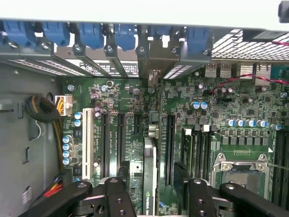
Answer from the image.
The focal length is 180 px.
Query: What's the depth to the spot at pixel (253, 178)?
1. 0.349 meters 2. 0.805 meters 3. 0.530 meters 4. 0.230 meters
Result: 4
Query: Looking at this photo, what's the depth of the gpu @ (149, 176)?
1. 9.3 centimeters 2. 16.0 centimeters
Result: 2
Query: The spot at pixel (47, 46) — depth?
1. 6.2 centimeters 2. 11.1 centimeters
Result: 2
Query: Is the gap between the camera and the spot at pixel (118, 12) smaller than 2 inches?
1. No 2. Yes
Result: 1
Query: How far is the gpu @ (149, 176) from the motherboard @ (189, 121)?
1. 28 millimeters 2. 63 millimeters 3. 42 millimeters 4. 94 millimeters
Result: 4
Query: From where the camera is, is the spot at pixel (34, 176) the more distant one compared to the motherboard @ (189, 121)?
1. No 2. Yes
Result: 1
